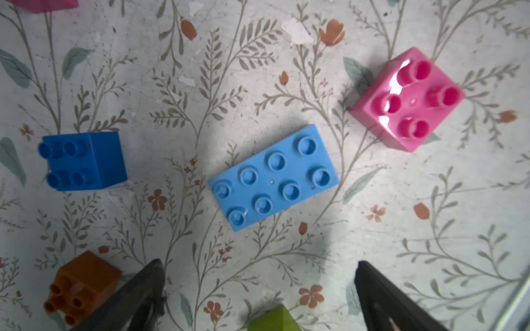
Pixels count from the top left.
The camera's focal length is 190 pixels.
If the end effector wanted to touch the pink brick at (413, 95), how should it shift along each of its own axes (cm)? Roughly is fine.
Right: 7 cm / up: 8 cm / forward: 3 cm.

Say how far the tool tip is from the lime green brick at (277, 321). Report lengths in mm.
56 mm.

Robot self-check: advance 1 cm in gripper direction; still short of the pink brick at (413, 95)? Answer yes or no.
Yes.

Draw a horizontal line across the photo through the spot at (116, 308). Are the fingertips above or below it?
Above.

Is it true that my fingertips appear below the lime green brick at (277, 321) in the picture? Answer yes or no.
No.

